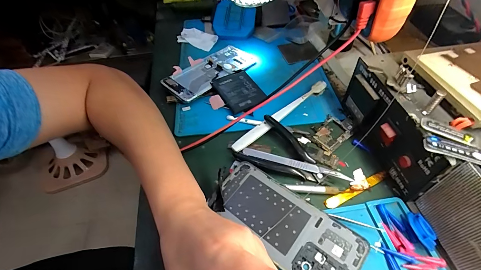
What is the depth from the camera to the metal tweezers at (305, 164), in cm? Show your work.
Edges: (242, 151), (353, 179)
Physical size parallel to the image plane: about 14.2 cm
Size in the image = sqrt((353 - 242)^2 + (179 - 151)^2) = 114 px
Focal length: about 250 px
Depth = focal length * physical size / size in the image = 250 * 14.2 / 114 = 31.1 cm
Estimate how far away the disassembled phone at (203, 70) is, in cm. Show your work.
Edges: (171, 93), (249, 53)
Physical size parallel to the image plane: about 15.0 cm
Size in the image = sqrt((249 - 171)^2 + (93 - 53)^2) = 88 px
Depth = focal length * physical size / size in the image = 250 * 15.0 / 88 = 42.6 cm
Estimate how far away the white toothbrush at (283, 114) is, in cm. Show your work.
Edges: (233, 149), (326, 83)
Physical size parallel to the image plane: about 16.4 cm
Size in the image = sqrt((326 - 233)^2 + (149 - 83)^2) = 114 px
Depth = focal length * physical size / size in the image = 250 * 16.4 / 114 = 36.0 cm
